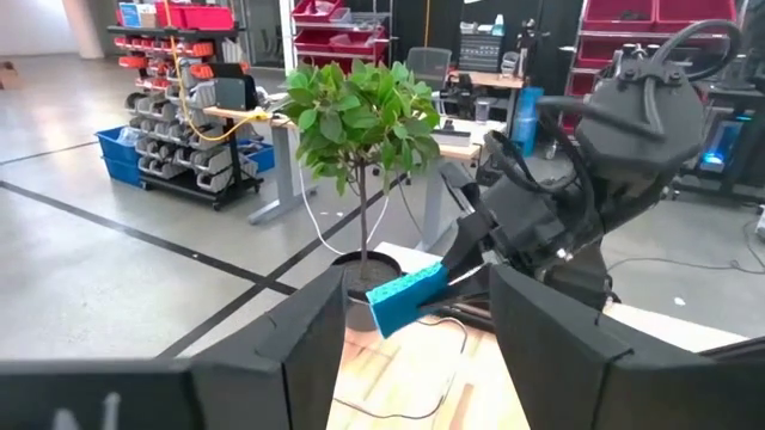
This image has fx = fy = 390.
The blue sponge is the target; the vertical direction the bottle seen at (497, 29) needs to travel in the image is down.
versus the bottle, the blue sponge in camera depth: closer
